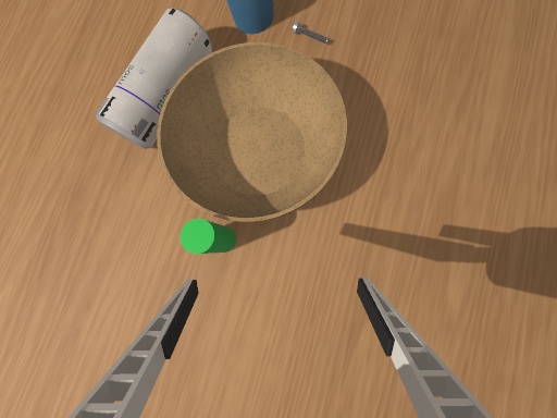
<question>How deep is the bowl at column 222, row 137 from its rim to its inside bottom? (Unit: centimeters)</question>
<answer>About 5.1 centimetres</answer>
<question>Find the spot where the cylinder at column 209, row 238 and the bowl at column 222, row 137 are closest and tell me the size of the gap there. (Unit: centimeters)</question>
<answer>About 0.5 centimetres</answer>
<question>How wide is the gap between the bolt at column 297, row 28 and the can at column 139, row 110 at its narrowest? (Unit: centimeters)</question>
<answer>About 9.2 centimetres</answer>
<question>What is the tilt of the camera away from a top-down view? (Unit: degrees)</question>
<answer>About 11°</answer>
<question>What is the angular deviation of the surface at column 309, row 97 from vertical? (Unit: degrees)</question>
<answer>About 34°</answer>
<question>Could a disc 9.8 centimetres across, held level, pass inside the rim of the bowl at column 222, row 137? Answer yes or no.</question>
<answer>Yes</answer>
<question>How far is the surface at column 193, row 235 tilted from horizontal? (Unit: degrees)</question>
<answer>About 0°</answer>
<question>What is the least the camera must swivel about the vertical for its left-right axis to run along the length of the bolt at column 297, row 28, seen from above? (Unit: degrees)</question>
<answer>About 31°</answer>
